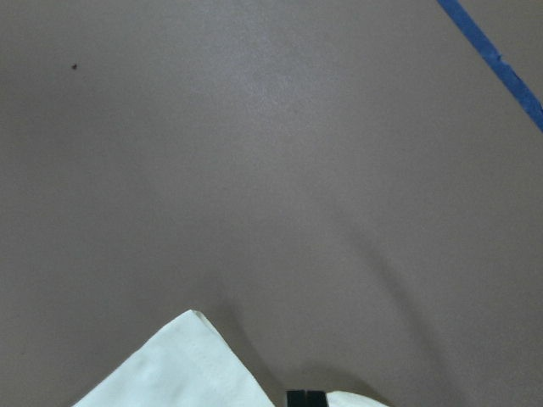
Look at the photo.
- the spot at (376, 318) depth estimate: 0.218 meters
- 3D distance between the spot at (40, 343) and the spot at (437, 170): 0.253 meters
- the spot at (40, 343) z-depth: 0.229 meters
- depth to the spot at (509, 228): 0.219 meters
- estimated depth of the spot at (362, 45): 0.241 meters
